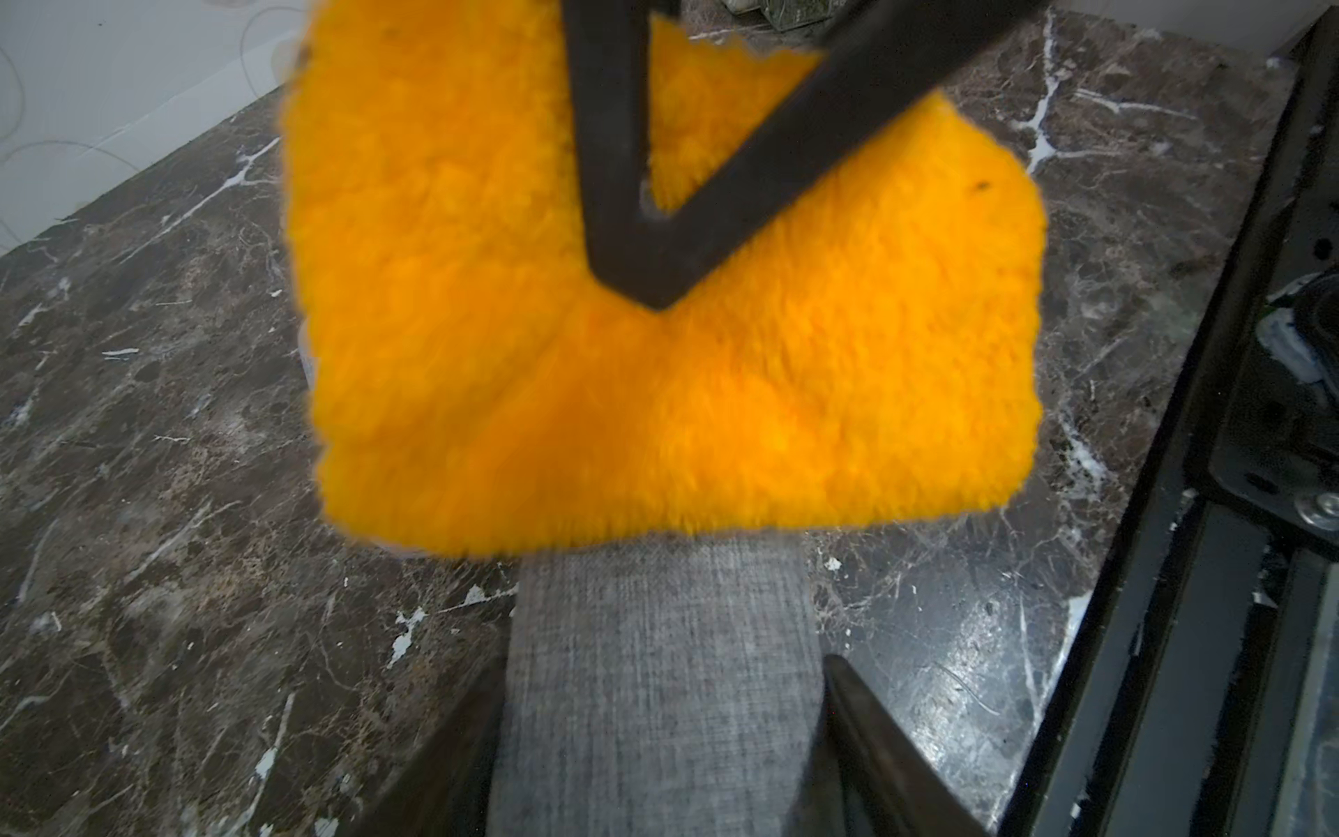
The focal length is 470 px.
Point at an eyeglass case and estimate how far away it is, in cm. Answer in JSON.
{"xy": [652, 607], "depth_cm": 8.4}
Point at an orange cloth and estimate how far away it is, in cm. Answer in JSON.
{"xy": [652, 419], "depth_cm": 7.6}
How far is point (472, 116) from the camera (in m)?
0.068
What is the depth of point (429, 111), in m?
0.068
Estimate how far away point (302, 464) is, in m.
0.257
